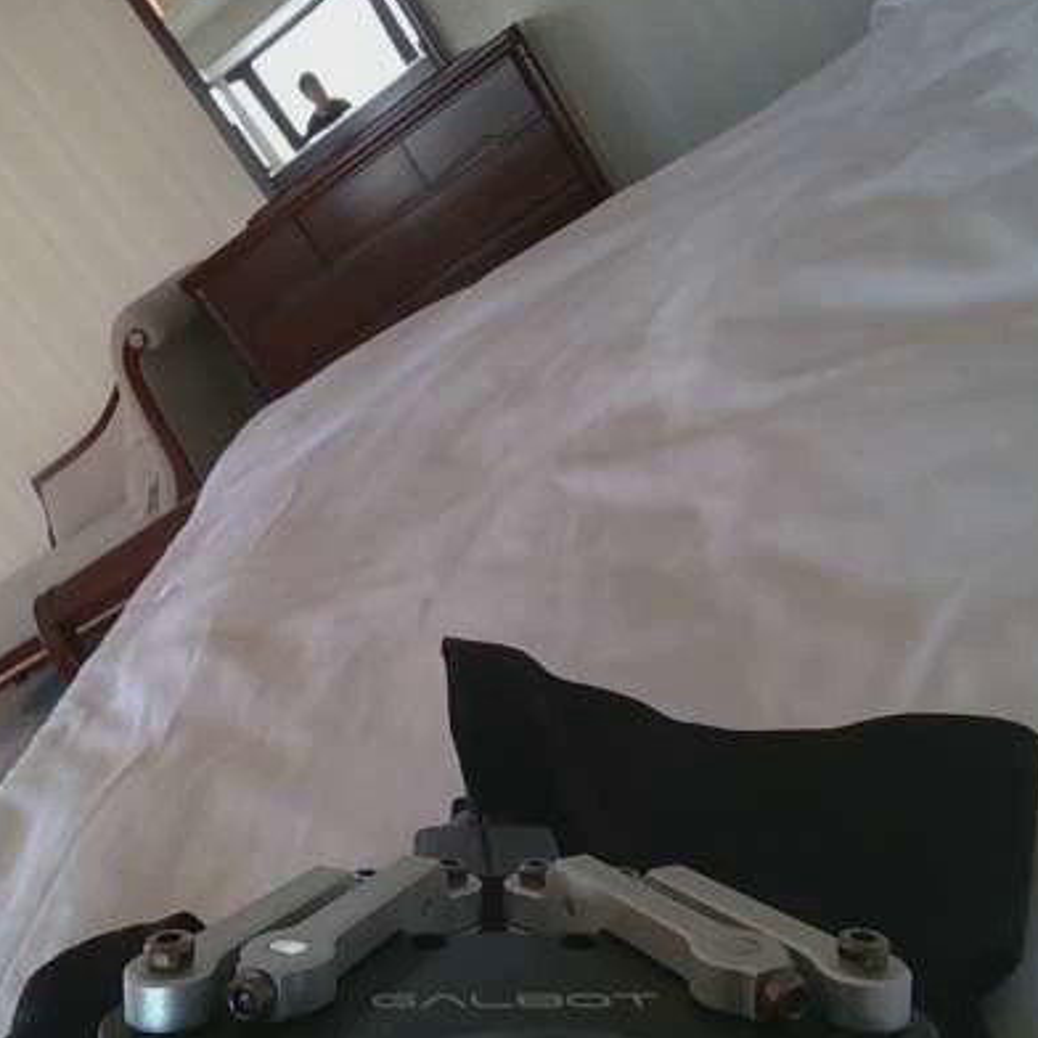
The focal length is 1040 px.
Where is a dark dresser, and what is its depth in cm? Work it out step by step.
Pixel: (477, 162)
Edge pixels: (218, 321), (563, 109)
Apparent size = sqrt((563 - 218)^2 + (321 - 109)^2) = 405 px
True size ≈ 113.1 cm
Depth = focal length * true size / apparent size = 1040 * 113.1 / 405 = 290.4 cm
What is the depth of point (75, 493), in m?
3.835
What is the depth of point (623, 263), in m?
0.953
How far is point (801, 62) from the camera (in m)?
2.912
